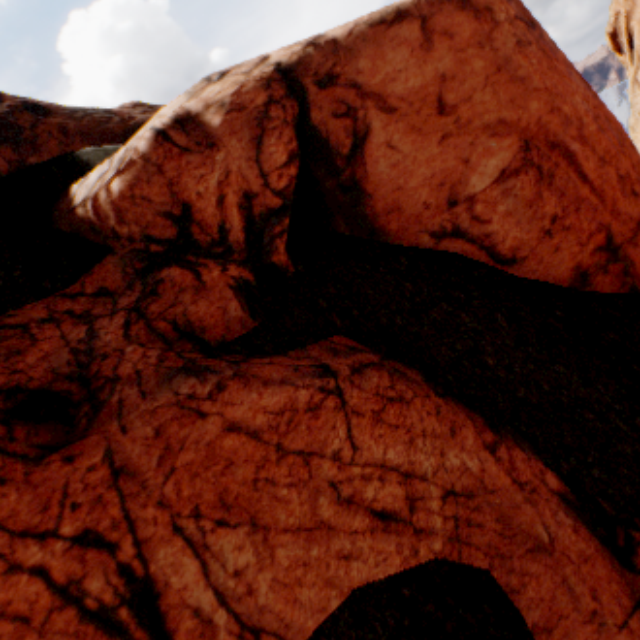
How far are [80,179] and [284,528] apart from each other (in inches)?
198

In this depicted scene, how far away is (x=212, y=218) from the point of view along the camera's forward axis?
6144 mm

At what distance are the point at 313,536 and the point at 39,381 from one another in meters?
2.49

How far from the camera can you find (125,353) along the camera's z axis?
5.50 m

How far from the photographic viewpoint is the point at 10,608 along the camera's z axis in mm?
4114

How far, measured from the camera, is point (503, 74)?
6712 millimetres

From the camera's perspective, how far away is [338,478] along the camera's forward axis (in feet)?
16.1

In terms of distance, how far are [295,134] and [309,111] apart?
13.1 inches

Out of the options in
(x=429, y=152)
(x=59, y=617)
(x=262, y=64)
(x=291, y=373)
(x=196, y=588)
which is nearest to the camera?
(x=59, y=617)

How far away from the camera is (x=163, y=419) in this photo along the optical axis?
4.99 metres

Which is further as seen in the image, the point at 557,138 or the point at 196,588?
the point at 557,138

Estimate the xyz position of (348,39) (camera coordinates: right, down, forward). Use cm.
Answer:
(35, -322, 702)

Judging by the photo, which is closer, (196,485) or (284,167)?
(196,485)

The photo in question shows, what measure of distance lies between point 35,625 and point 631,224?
6.62 metres

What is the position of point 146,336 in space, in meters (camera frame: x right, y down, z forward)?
(-1.48, 0.13, 5.71)

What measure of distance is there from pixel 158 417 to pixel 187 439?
0.30 meters

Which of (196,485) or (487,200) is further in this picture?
(487,200)

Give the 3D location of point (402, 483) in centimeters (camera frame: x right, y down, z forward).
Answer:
(68, 130, 495)

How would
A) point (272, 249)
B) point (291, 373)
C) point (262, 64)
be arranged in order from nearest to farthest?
point (291, 373)
point (272, 249)
point (262, 64)

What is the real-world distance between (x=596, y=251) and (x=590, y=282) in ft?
1.17

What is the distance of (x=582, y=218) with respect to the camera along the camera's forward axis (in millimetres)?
6553

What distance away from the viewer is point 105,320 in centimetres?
581

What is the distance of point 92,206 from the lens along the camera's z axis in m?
6.51
